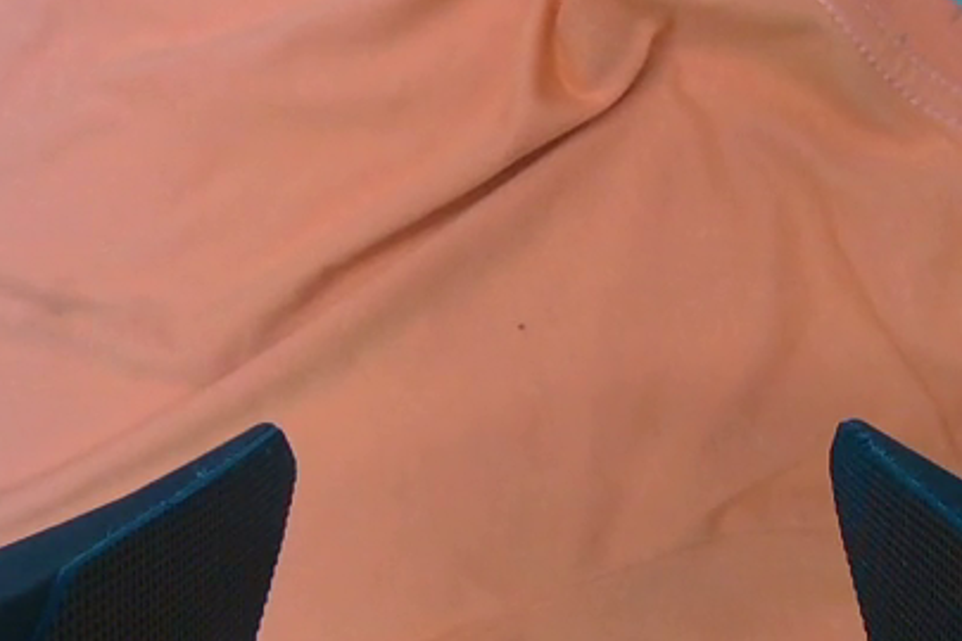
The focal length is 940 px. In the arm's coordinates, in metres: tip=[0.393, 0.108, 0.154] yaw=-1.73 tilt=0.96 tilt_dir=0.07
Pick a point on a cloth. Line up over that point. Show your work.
Cloth: at (388, 105)
Going straight down, the gripper lands at: (715, 412)
Offset right in the picture ≈ -0.109 m
Offset up in the picture ≈ 0.102 m
Picture right, in the arm's axes = (cos(yaw), sin(yaw)) = (cos(-1.73), sin(-1.73)) = (-0.159, -0.987)
Picture up, in the arm's axes = (-sin(yaw), cos(yaw)) = (0.987, -0.159)
Move = offset right × picture right + offset up × picture up = -0.109 × (-0.159, -0.987) + 0.102 × (0.987, -0.159) = (0.118, 0.091) m
New position = tip + move = (0.393, 0.108) + (0.118, 0.091) = (0.511, 0.199) m
Length of the move = √(0.118² + 0.091²) = 0.149 m
Lined up before the move (within 0.02 m)? 0.149 ≥ 0.02, so no
